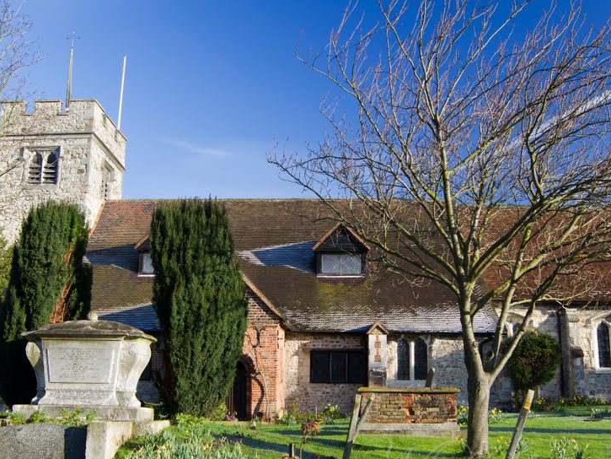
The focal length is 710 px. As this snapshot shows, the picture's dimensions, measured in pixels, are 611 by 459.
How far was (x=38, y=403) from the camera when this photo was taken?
40.4ft

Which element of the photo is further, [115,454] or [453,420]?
[453,420]

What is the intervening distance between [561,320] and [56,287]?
621 inches

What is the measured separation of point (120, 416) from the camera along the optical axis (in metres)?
12.0

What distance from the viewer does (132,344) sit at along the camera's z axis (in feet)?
41.7

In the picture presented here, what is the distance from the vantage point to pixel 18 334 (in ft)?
56.4

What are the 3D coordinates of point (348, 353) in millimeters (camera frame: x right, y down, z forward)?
(1285, 3681, 21212)

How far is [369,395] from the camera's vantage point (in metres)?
12.5

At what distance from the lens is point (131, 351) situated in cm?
1266

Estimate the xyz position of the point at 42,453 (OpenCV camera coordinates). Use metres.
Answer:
(-3.91, 3.34, 10.77)

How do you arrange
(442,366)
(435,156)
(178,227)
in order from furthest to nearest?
(442,366)
(178,227)
(435,156)

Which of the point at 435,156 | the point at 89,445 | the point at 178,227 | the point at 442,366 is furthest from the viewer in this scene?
the point at 442,366

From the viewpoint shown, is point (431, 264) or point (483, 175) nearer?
point (483, 175)

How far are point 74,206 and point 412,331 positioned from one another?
1020 centimetres

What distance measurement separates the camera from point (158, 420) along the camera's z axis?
13.7m

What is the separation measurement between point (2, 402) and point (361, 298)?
10.7 m

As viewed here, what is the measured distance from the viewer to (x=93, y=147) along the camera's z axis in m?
27.4

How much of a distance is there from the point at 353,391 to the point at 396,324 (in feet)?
7.74

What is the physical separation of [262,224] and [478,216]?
14.9 meters

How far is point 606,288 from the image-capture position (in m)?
22.7

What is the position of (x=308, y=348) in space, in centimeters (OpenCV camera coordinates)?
(8, 353, 2124)

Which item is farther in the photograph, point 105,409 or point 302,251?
point 302,251

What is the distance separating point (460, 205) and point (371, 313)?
8.89 metres
